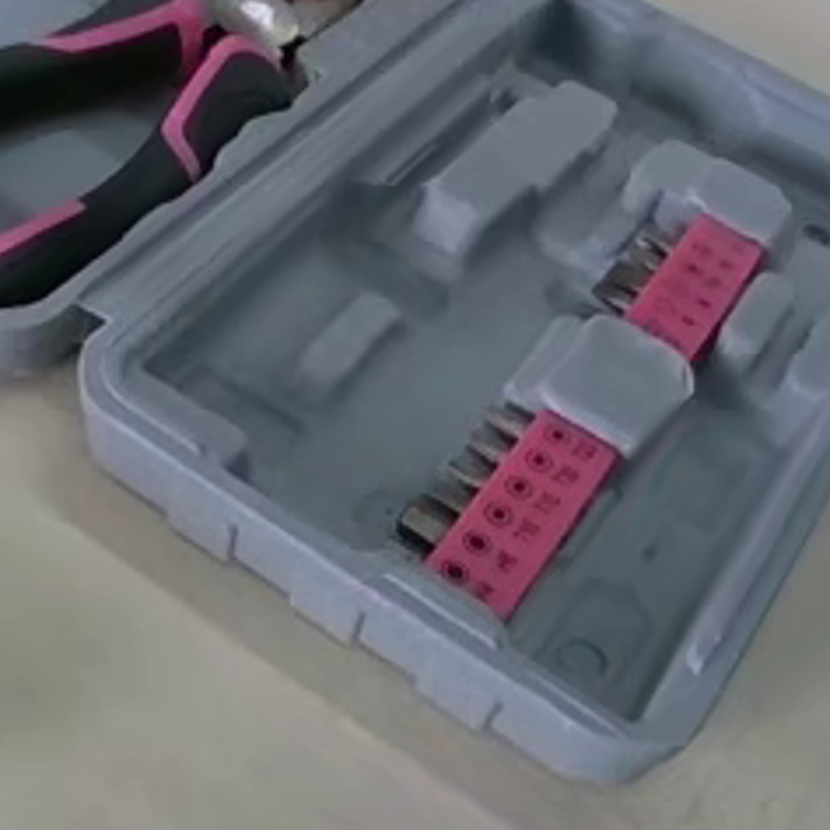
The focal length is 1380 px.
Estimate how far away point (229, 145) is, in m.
0.286
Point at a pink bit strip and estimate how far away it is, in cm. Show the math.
Location: (541, 492)
Endpoints: (486, 483), (562, 538)
Size in pixels = sqrt((562 - 486)^2 + (538 - 483)^2) = 94 px
Real size ≈ 1.6 cm
Distance from the camera = focal length * real size / size in pixels = 1380 * 1.6 / 94 = 23.5 cm
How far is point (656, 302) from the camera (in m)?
0.275
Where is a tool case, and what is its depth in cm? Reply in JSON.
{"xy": [299, 341], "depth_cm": 26.0}
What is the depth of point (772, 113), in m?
0.329
